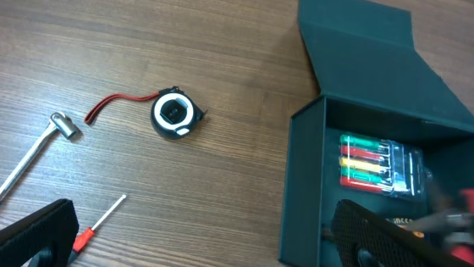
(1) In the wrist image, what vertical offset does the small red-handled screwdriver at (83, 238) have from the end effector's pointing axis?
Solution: Jog 16.9 centimetres down.
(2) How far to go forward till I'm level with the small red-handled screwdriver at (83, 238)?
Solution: 12.8 centimetres.
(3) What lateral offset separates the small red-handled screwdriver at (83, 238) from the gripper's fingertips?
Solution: I'd say 12.9 centimetres to the left.
